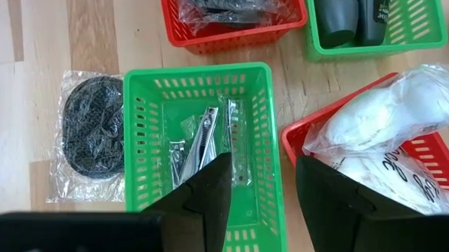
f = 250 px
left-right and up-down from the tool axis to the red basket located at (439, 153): 14.6cm to the right, 3.7cm down
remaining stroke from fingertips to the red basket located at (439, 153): 7.6cm
